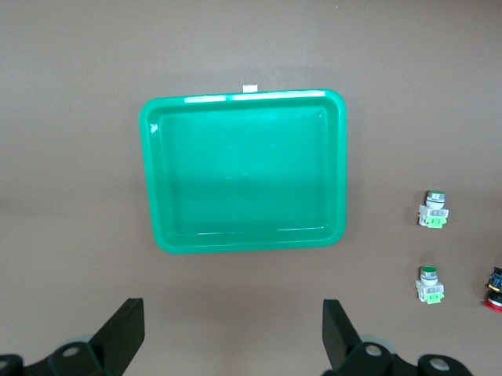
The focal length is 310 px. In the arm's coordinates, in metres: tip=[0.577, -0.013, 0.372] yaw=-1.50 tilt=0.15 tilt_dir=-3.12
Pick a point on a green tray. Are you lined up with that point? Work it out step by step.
Green tray: at (246, 168)
Spot straight below the gripper: (248, 177)
Error right in the picture ≈ -0.003 m
Error up in the picture ≈ 0.015 m
Picture right, in the arm's axes = (cos(yaw), sin(yaw)) = (cos(-1.50), sin(-1.50)) = (0.071, -0.997)
Picture up, in the arm's axes = (-sin(yaw), cos(yaw)) = (0.997, 0.071)
Move = error right * picture right + error up * picture up = -0.003 * (0.071, -0.997) + 0.015 * (0.997, 0.071) = (0.015, 0.004) m
New position = tip + move = (0.577, -0.013) + (0.015, 0.004) = (0.592, -0.009) m
Distance to move = sqrt(0.015^2 + 0.004^2) = 0.016 m
Lined up (within 0.02 m)? 0.016 < 0.02, so yes
